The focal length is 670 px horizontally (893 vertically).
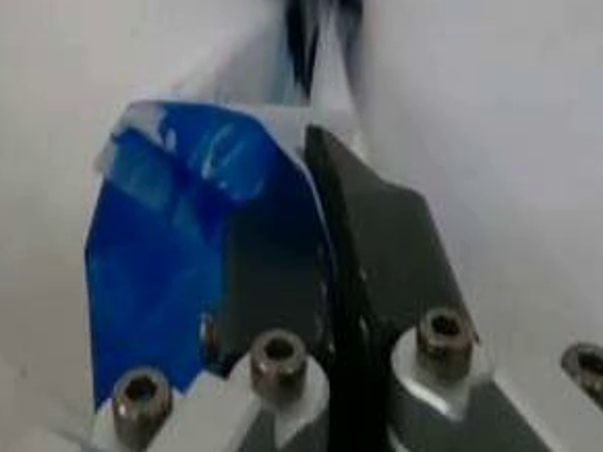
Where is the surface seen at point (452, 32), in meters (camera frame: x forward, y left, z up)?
(0.387, -0.085, 0.083)

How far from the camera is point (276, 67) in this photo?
0.402 m

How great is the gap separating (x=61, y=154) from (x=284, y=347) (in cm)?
43.5

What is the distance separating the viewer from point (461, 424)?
0.291ft

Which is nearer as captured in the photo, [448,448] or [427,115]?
[448,448]

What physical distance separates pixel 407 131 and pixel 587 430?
1.127ft

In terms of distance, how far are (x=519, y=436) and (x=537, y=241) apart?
0.353 meters

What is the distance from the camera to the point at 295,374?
0.089 m

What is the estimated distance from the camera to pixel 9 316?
55.3 centimetres

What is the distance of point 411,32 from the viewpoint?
1.290 feet

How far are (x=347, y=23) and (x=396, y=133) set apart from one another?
6.2 centimetres

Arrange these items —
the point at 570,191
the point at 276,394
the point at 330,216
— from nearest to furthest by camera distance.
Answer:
1. the point at 276,394
2. the point at 330,216
3. the point at 570,191

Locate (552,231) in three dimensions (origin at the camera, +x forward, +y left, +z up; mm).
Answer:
(407, -145, -1)

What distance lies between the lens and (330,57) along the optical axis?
37.9 cm

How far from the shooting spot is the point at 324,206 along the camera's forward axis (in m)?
0.125

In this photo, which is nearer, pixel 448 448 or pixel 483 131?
pixel 448 448

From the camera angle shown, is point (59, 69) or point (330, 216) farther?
point (59, 69)

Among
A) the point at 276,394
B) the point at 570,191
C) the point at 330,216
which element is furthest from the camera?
the point at 570,191

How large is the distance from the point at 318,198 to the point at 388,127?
0.966ft

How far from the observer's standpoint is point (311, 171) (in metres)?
0.132

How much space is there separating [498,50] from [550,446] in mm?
335

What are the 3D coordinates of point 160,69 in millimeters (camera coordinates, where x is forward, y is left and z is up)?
(442, 96, 79)

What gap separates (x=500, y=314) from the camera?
43.2 centimetres
